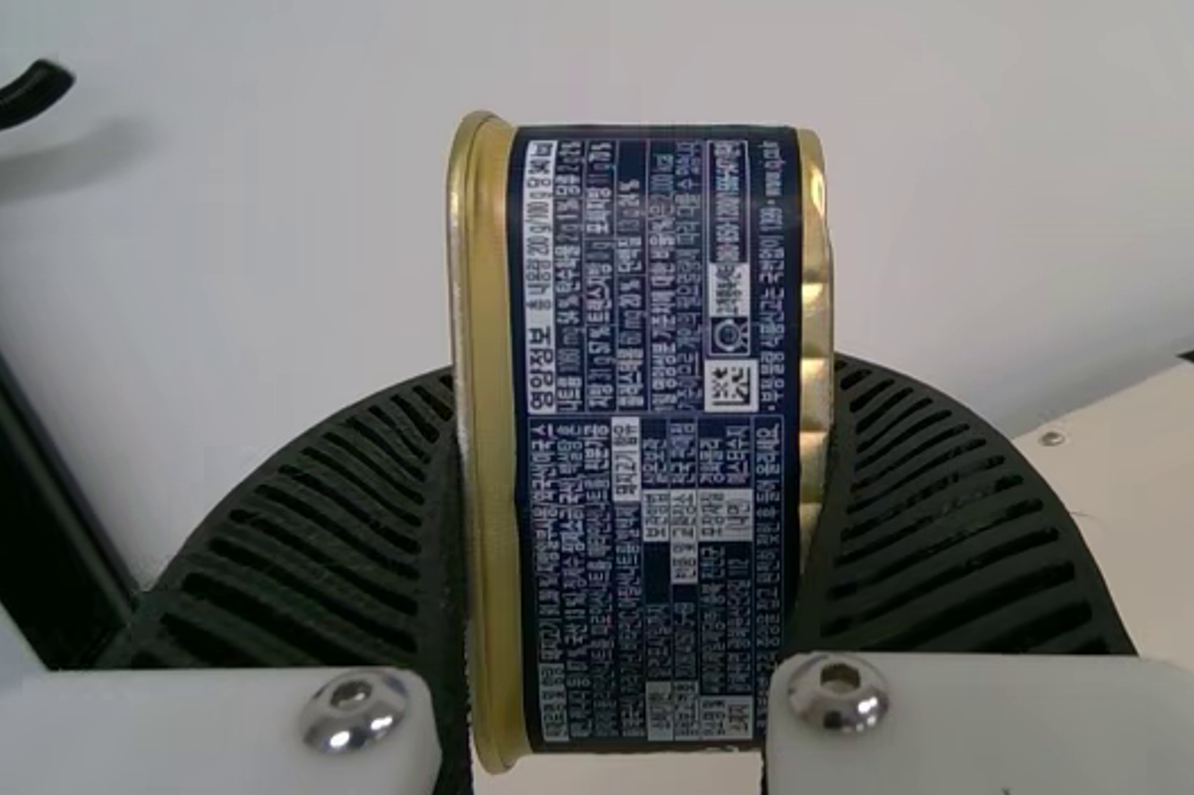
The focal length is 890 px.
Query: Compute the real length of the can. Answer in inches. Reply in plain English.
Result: It comes to about 3.1 inches.
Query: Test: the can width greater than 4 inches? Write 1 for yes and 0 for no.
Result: 0
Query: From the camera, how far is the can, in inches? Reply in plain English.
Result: 4.2 inches or so.
